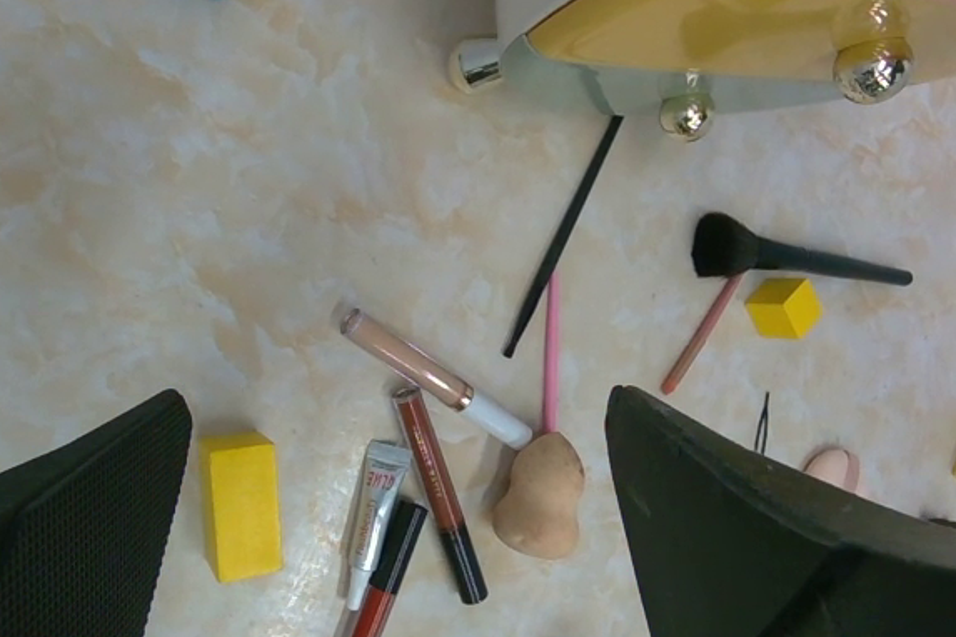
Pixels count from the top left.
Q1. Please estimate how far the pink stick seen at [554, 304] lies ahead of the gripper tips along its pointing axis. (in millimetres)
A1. 149

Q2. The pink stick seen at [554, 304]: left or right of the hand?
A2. right

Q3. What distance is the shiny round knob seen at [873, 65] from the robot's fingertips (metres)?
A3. 0.202

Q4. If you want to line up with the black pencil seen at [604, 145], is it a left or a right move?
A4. right

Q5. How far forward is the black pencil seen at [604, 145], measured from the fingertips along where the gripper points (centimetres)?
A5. 21.5

